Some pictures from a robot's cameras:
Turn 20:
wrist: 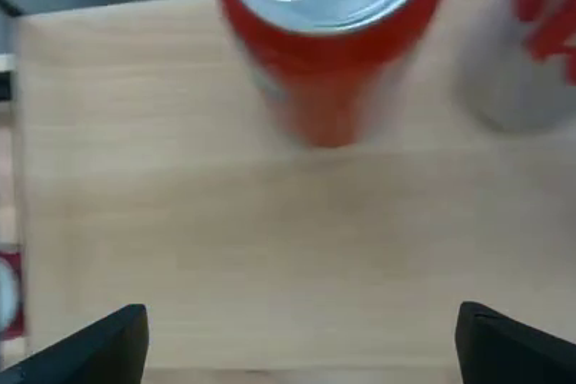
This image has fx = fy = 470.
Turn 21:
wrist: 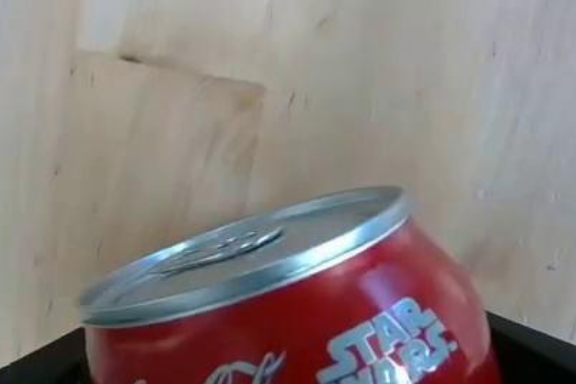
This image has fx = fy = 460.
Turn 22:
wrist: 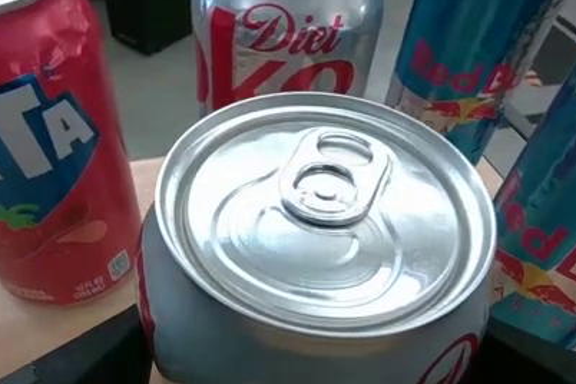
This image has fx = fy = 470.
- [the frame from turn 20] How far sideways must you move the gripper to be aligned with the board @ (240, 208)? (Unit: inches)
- Approximately 0.9 inches to the left.
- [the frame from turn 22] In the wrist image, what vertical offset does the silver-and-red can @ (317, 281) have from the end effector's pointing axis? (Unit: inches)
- Just 1.0 inches up.
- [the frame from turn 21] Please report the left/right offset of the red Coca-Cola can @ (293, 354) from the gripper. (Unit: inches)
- That's 0.3 inches to the left.
